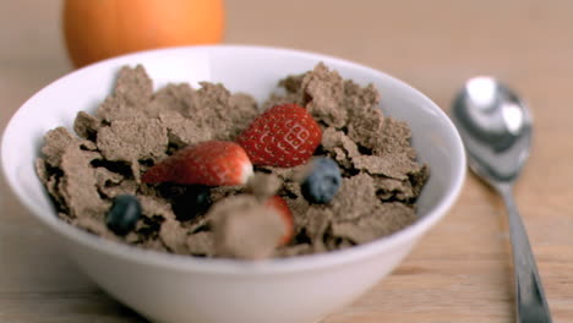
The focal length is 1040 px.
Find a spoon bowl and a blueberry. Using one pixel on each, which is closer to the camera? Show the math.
Spoon bowl: at (494, 129), depth ~ 43.4 cm
Blueberry: at (322, 181), depth ~ 31.0 cm
Depths: 31.0 < 43.4
Closer: blueberry
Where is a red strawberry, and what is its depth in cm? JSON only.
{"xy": [203, 165], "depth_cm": 31.4}
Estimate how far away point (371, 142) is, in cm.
35.2
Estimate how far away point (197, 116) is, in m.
0.364
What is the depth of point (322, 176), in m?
0.310
